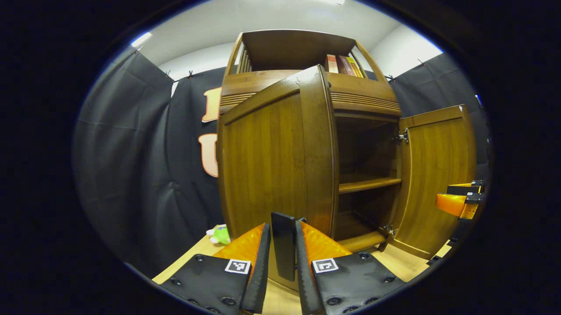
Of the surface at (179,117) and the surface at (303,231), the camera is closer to the surface at (303,231).
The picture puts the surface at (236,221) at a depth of 29.4 cm.
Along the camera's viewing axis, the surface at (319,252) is 7.5 cm out.
